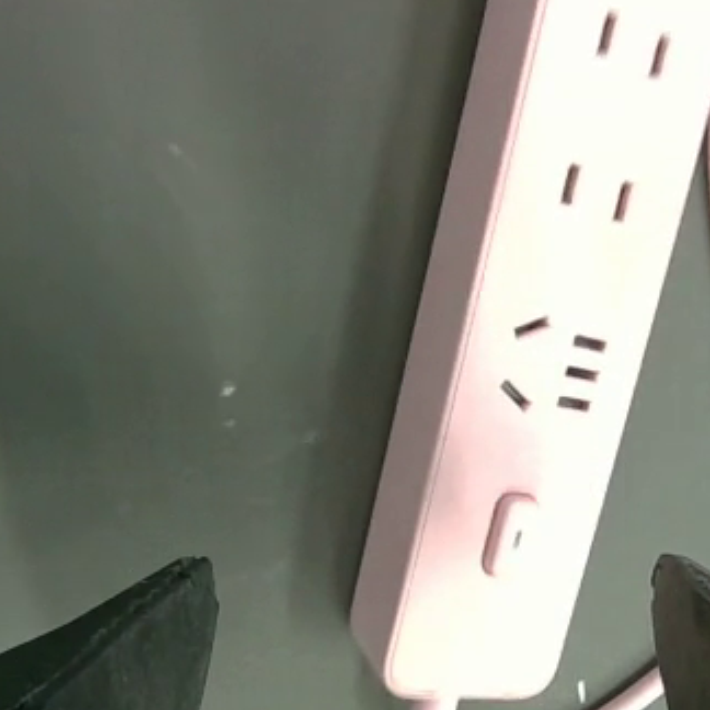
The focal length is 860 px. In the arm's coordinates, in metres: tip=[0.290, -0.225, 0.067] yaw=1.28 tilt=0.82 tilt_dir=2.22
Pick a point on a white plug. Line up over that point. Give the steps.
White plug: at (601, 44)
Where the gripper would land: (318, 512)
Offset right in the picture ≈ 0.046 m
Offset up in the picture ≈ 0.093 m
Picture right, in the arm's axes = (cos(yaw), sin(yaw)) = (cos(1.28), sin(1.28)) = (0.287, 0.958)
Picture up, in the arm's axes = (-sin(yaw), cos(yaw)) = (-0.958, 0.287)
Move = offset right × picture right + offset up × picture up = 0.046 × (0.287, 0.958) + 0.093 × (-0.958, 0.287) = (-0.076, 0.071) m
Target = tip + move = (0.290, -0.225) + (-0.076, 0.071) = (0.214, -0.154) m
Length of the move = √((-0.076)² + 0.071²) = 0.104 m
Lined up before moving (within 0.02 m)? 0.104 ≥ 0.02, so no
